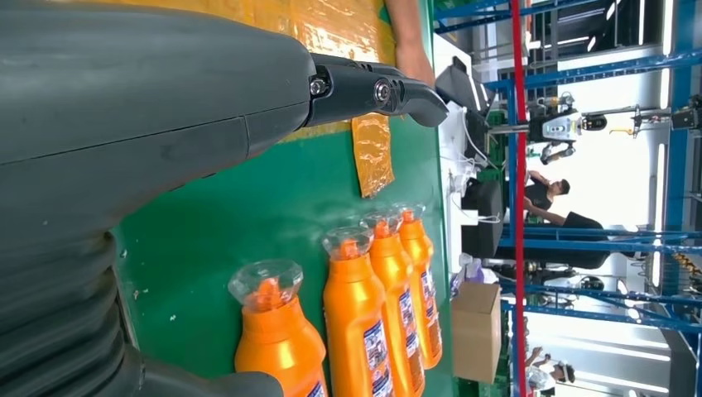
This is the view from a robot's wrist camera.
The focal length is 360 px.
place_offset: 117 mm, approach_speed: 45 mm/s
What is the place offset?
The place offset is 117 mm.
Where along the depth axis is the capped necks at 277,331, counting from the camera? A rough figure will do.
313 mm.
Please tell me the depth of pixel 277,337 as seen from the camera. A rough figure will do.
312 mm.
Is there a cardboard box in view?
Yes, there is one.
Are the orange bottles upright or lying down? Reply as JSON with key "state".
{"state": "upright"}
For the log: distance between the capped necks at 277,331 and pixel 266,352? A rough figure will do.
20 mm.
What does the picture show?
A sideways view of a dark robot gripper over a green surface with four orange bottles, with people and blue metal frames in the background.
